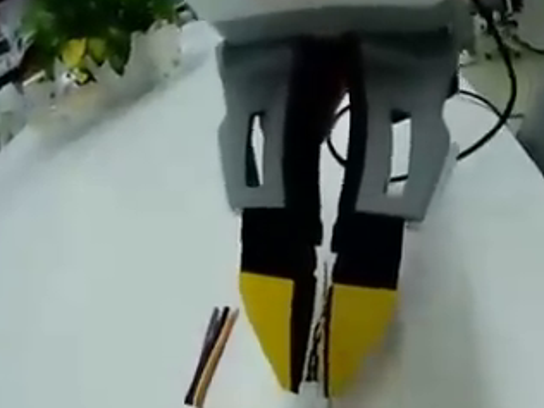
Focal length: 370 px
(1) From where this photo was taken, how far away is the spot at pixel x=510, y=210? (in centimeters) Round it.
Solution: ~20 centimeters
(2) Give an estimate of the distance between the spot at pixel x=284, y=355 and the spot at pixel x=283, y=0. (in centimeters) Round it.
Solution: ~11 centimeters
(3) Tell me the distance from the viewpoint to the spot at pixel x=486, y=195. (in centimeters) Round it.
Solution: ~22 centimeters
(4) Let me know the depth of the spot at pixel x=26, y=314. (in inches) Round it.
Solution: ~10 inches
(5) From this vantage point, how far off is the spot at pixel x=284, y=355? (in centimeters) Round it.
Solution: ~12 centimeters
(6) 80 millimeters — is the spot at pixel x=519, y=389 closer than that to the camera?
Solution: no
